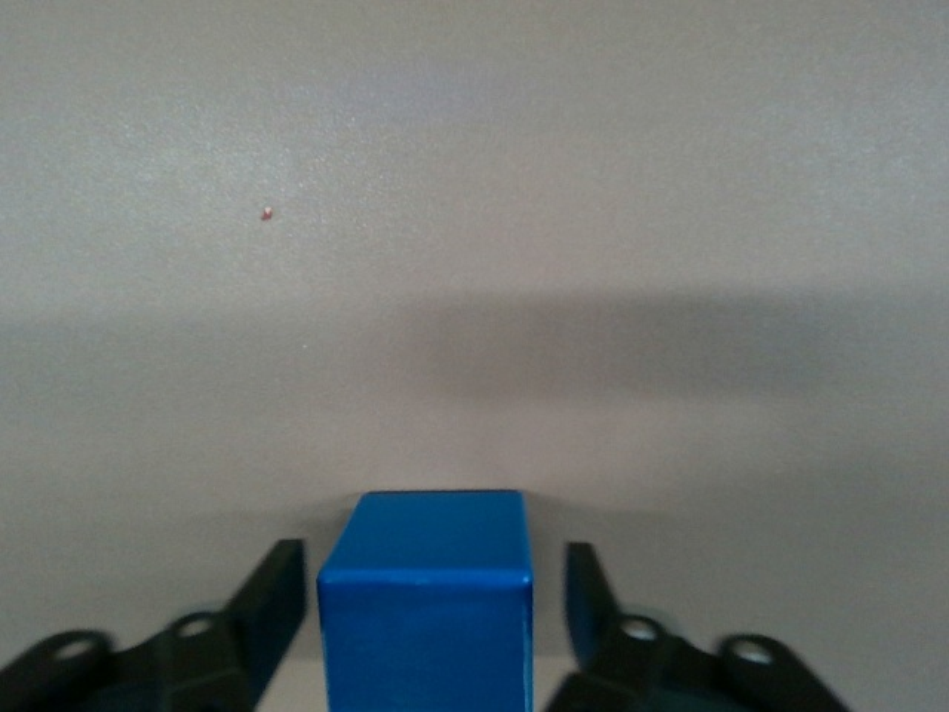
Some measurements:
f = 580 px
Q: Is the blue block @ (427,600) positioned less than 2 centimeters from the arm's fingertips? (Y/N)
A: N
